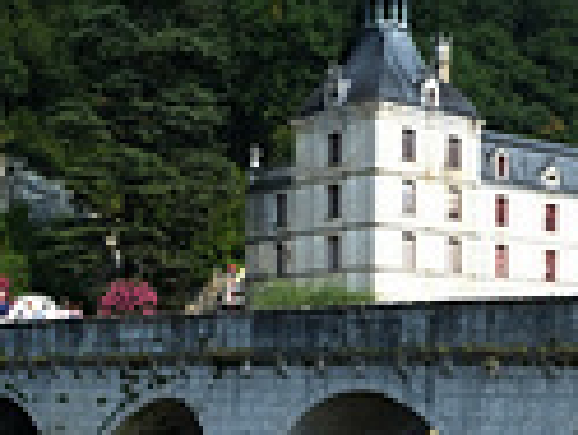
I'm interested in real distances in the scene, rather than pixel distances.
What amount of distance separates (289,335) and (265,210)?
39.1 metres

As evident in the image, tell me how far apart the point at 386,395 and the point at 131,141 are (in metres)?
47.4

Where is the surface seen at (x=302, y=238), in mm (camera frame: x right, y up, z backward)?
(459, -781, -64905)

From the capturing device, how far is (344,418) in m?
29.4

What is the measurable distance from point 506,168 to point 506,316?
42423 mm

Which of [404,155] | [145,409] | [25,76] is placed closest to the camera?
[145,409]

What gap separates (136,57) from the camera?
248 ft

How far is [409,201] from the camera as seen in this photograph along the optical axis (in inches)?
2460

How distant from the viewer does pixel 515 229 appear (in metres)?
66.8

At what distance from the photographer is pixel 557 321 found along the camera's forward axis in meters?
23.9

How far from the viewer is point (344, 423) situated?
29642 mm

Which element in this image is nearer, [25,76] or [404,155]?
[404,155]

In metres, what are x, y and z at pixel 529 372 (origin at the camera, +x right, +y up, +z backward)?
(3.27, -2.13, -24.22)

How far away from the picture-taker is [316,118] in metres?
64.1

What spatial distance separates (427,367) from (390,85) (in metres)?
36.7

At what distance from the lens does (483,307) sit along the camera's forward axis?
2513cm

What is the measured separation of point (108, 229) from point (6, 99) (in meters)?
14.8

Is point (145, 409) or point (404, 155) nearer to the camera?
point (145, 409)

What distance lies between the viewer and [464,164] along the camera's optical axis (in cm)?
6459

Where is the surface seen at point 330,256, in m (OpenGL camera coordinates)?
(1.45, -1.43, -63.30)

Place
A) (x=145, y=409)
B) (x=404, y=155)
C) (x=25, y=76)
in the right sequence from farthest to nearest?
(x=25, y=76), (x=404, y=155), (x=145, y=409)

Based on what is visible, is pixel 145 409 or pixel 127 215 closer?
pixel 145 409

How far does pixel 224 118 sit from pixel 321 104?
12.0 m
